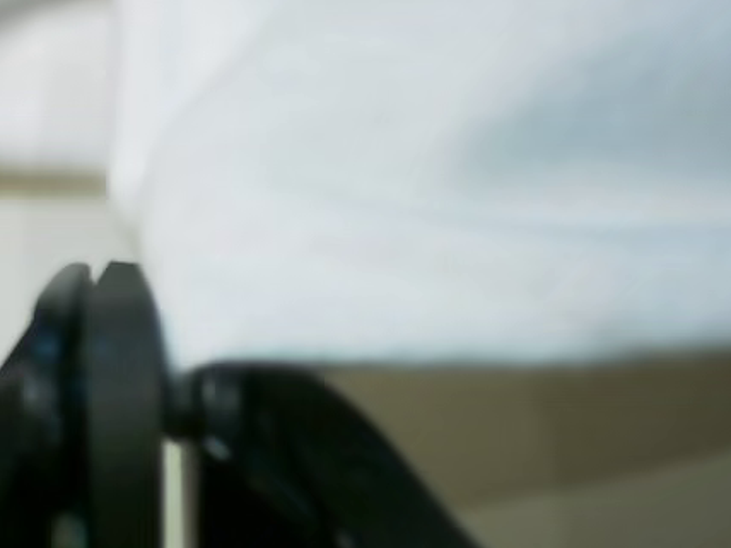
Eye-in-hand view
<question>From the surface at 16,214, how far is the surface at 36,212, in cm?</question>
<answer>0.6 centimetres.</answer>
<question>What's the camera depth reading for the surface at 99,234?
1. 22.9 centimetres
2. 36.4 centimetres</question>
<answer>1.</answer>
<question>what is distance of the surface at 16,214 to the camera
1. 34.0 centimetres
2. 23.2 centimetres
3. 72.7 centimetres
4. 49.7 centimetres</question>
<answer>2.</answer>
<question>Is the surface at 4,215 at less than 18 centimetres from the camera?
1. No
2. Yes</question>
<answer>1.</answer>
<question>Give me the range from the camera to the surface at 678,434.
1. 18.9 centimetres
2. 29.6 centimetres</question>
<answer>1.</answer>
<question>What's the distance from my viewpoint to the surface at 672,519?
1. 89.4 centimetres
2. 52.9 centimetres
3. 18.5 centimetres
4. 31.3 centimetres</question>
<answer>3.</answer>
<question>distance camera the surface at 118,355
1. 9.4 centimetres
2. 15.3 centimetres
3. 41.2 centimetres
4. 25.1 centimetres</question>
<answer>1.</answer>
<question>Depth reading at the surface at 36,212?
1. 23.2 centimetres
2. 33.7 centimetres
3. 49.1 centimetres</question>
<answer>1.</answer>
